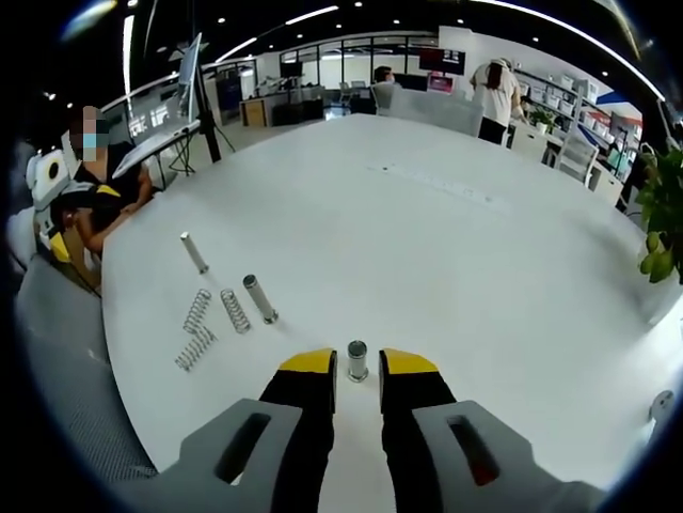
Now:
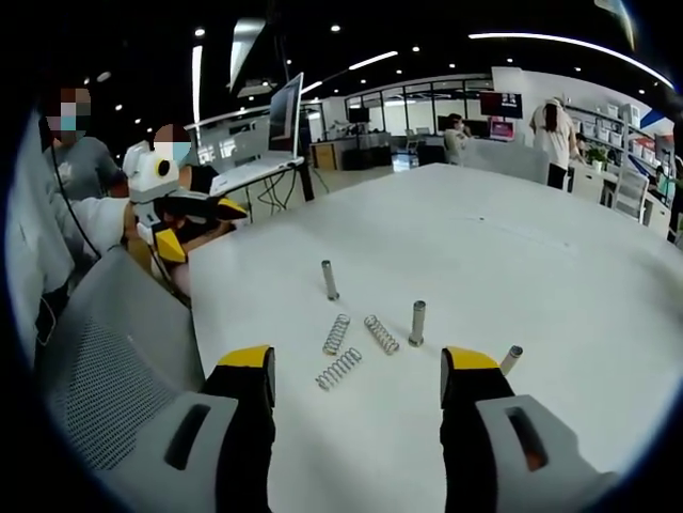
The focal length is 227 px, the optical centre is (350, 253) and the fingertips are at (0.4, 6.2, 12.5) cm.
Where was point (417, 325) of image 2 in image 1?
[260, 302]
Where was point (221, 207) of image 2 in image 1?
[100, 195]
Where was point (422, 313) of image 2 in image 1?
[256, 289]
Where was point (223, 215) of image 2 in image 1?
[104, 201]
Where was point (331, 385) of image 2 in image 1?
[190, 364]
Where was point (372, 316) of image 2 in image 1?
[229, 291]
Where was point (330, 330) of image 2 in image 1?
[190, 307]
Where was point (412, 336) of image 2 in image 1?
[262, 313]
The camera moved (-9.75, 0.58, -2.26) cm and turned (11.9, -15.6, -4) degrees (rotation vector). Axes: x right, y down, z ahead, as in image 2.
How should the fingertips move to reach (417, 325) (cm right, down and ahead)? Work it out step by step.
Match in image 1: (260, 302)
Lens distortion: too large to triangulate
Depth ≈ 20.4 cm
Right of the camera ≈ 6.5 cm
Down from the camera ≈ 6.9 cm
From the fingertips = (right, down, depth) - fingertips = (6.5, 6.9, 20.4) - (0.4, 6.2, 12.5) = (6.1, 0.7, 7.9) cm
Would the fingertips close on that exact spot? no
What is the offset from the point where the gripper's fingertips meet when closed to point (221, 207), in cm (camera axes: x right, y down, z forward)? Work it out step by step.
Match in image 1: (100, 195)
Lens distortion: too large to triangulate
Depth ≈ 27.6 cm
Right of the camera ≈ -18.0 cm
Down from the camera ≈ -6.4 cm
From the fingertips = (right, down, depth) - fingertips = (-18.0, -6.4, 27.6) - (0.4, 6.2, 12.5) = (-18.4, -12.6, 15.1) cm
Would the fingertips close on that exact spot? no
